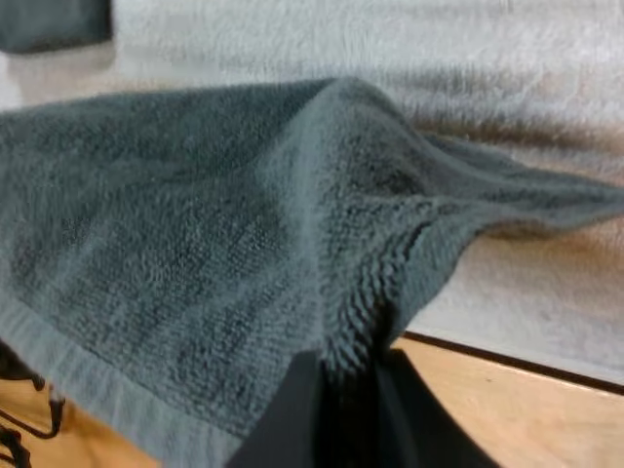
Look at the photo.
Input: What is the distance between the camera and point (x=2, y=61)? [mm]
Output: about 608 mm
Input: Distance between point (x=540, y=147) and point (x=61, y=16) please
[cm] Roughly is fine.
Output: about 42 cm
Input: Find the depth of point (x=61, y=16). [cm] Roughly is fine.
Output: about 52 cm
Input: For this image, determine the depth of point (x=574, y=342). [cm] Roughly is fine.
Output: about 35 cm
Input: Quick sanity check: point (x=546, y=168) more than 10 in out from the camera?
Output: yes
